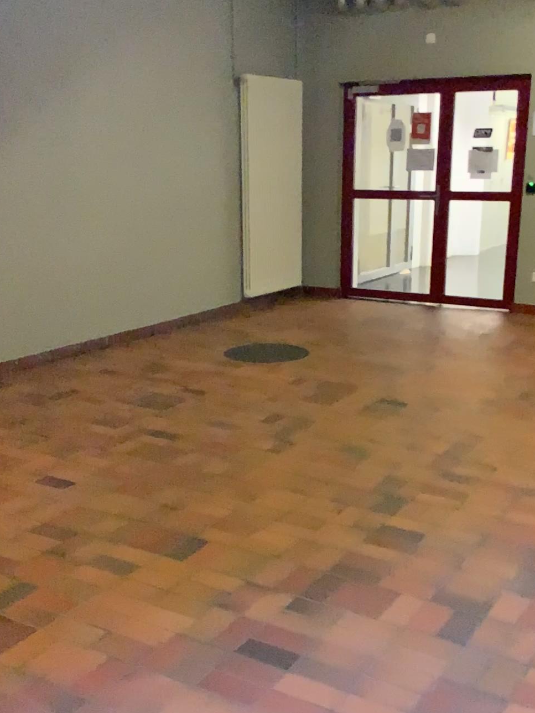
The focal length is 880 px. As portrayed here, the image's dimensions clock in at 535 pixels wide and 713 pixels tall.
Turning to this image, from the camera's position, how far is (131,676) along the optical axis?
2584 mm

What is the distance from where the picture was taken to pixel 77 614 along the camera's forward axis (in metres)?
2.93

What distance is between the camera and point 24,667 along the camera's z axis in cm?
262

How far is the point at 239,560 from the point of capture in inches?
131

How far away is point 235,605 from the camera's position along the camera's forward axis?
2.99 meters

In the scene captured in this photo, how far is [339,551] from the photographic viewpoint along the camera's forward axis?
134 inches

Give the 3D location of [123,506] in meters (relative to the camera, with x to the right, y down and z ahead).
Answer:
(-0.63, 0.66, 3.84)

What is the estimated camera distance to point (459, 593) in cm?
307

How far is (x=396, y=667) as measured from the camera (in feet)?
8.59

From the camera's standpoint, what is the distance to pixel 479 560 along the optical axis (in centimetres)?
332
